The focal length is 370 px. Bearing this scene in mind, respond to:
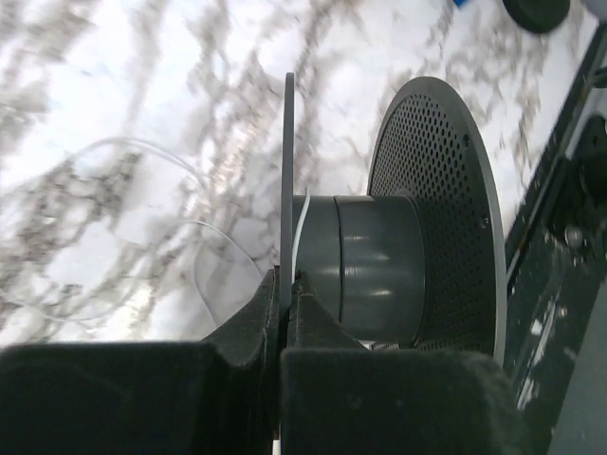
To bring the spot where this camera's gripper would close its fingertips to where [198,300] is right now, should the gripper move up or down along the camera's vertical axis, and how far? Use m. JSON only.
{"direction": "down", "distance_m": 0.041}

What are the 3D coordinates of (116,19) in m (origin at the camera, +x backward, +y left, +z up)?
(-0.331, 0.171, 0.192)

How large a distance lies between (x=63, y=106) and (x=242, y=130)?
0.15 metres

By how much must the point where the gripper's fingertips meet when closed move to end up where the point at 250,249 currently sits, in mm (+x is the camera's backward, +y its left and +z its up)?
(-195, 45, 2)

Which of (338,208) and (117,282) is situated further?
(117,282)

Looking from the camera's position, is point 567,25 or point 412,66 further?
point 567,25

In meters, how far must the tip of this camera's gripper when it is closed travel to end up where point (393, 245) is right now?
0.05

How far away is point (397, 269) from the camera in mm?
156

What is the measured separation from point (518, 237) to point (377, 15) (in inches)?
12.29

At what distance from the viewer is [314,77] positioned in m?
0.39

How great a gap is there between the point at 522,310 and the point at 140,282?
0.42 m

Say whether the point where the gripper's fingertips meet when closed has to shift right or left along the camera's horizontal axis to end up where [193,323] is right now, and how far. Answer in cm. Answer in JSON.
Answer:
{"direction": "left", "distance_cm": 9.1}

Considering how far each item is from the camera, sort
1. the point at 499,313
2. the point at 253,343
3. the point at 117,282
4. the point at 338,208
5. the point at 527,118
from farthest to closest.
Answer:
the point at 527,118 → the point at 117,282 → the point at 338,208 → the point at 499,313 → the point at 253,343

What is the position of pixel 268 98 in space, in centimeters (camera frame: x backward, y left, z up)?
(-36.9, 3.7, 13.3)

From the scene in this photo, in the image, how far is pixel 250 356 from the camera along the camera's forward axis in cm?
6.6

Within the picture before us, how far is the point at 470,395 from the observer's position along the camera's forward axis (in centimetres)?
3.1

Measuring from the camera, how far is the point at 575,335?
17.94 inches

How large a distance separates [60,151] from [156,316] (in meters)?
0.16

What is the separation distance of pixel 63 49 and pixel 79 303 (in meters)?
0.22

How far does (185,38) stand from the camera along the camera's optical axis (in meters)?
0.35

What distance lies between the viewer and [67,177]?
30.3cm

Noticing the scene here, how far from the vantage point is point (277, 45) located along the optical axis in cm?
37.8

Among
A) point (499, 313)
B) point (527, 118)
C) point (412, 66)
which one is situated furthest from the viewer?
point (527, 118)

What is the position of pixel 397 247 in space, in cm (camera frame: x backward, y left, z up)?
(-15.8, -3.9, -0.7)

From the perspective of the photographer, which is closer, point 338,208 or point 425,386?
point 425,386

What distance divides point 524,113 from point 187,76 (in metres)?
0.42

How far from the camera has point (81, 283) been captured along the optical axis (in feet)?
0.97
